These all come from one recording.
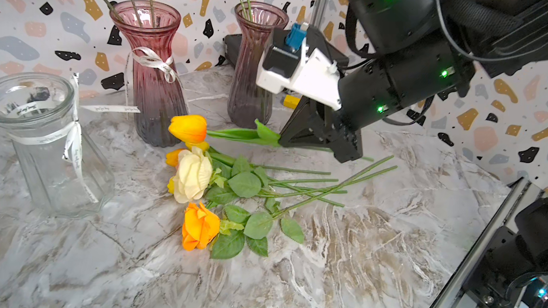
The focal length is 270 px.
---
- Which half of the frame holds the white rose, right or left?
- Left
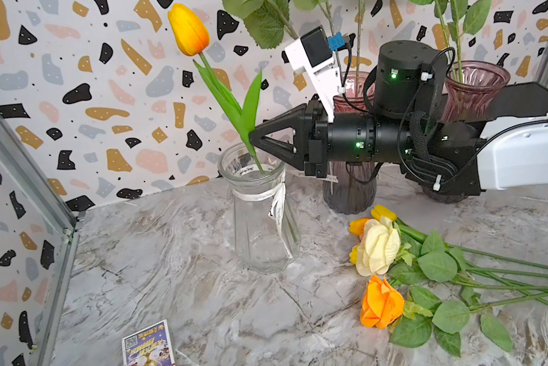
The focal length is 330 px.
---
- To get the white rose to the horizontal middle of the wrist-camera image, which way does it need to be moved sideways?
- Left
